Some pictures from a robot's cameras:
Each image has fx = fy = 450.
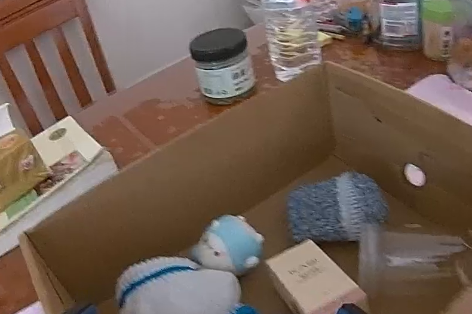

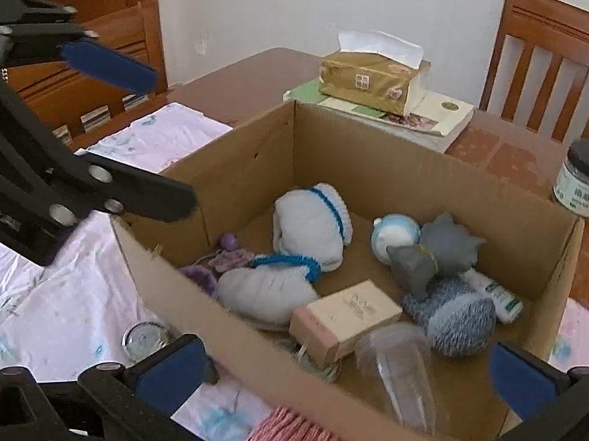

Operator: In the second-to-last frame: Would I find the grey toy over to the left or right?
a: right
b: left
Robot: a: right
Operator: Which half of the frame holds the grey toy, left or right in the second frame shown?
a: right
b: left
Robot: a: right
